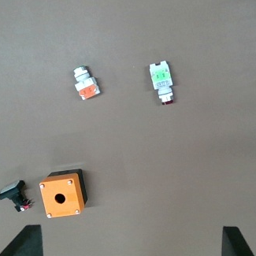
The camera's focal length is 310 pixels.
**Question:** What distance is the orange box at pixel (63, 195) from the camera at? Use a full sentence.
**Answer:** Looking through the camera, the orange box at pixel (63, 195) is about 637 mm away.

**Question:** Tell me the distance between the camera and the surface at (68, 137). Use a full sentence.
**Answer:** The distance between the lens and the surface at (68, 137) is 666 mm.

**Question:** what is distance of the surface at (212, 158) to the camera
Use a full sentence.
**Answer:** The distance between the lens and the surface at (212, 158) is 639 mm.

